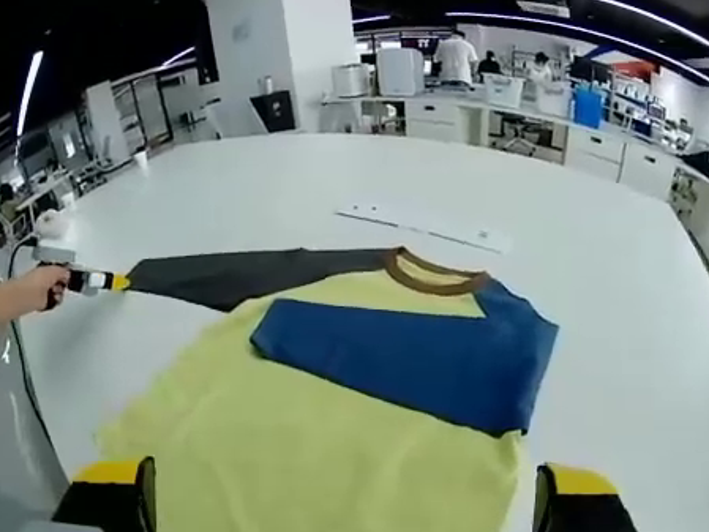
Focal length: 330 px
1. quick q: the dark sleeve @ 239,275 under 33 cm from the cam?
no
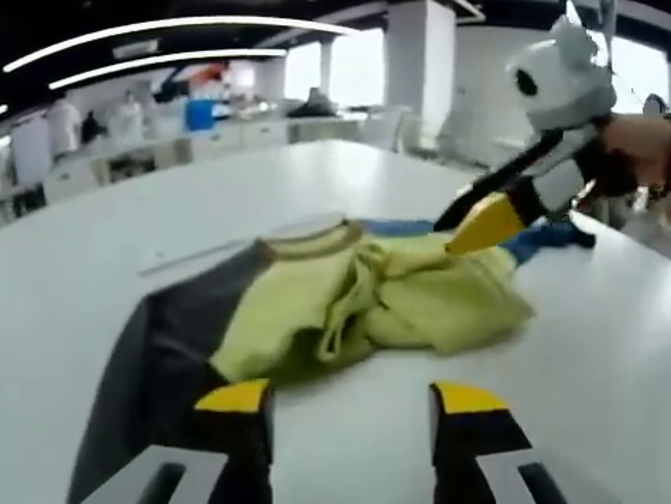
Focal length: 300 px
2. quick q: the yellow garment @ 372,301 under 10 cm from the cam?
no
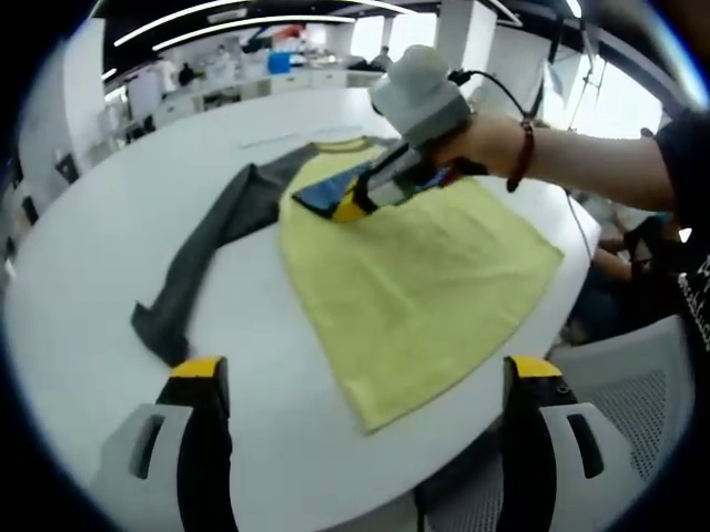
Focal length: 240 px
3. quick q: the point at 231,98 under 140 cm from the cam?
no
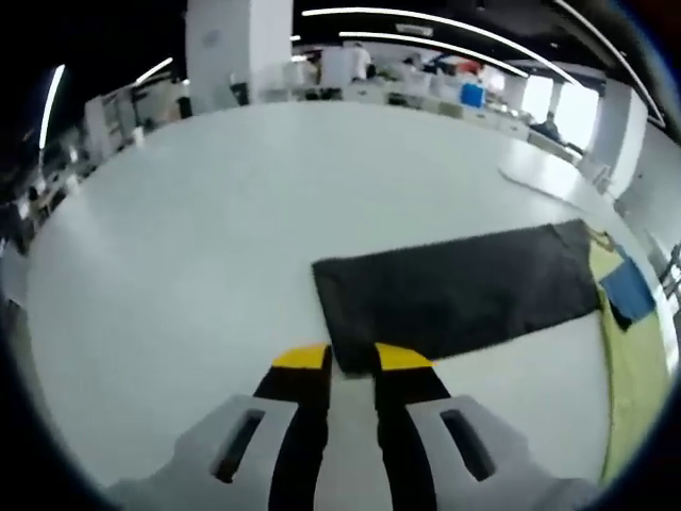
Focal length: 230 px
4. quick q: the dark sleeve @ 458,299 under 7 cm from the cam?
no
